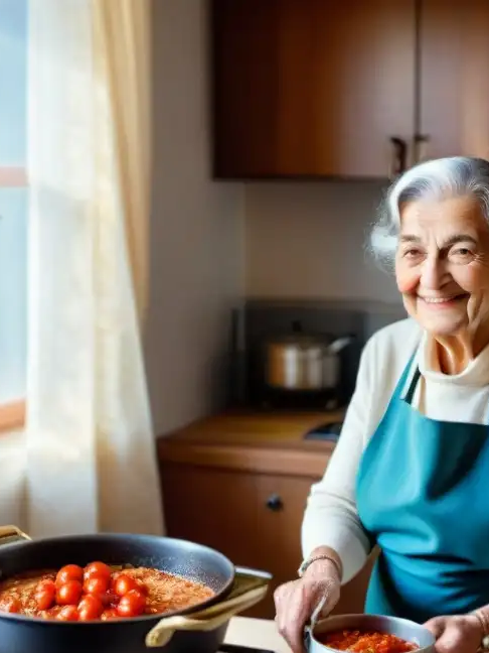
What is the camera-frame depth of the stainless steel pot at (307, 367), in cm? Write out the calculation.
Edge pixels: (263, 363), (340, 366)
Physical size across the view ~ 20.6 cm
Size in pixels = sqrt((340 - 263)**2 + (366 - 363)**2) = 77 px
Focal length ~ 1310 px
Distance = focal length * physical size / size in pixels = 1310 * 20.6 / 77 = 350.5 cm
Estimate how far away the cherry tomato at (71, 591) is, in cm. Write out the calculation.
Edge pixels: (56, 593), (84, 593)
Physical size across the view ~ 3.6 cm
Size in pixels = 84 - 56 = 28 px
Distance = focal length * physical size / size in pixels = 1310 * 3.6 / 28 = 168.4 cm
